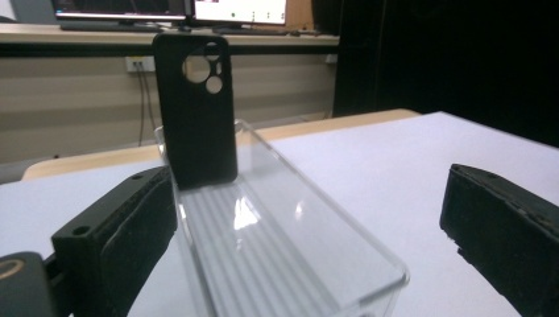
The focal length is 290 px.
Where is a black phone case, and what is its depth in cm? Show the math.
Position in the image: (194, 98)
Edges: (189, 35), (207, 184)
Size in the image = √((207 - 189)² + (184 - 35)²) = 150 px
Real size ≈ 16.4 cm
Distance from the camera = focal length × real size / size in the image = 290 × 16.4 / 150 = 31.7 cm
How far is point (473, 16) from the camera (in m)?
1.040
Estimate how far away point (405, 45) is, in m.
1.335
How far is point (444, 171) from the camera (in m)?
0.419
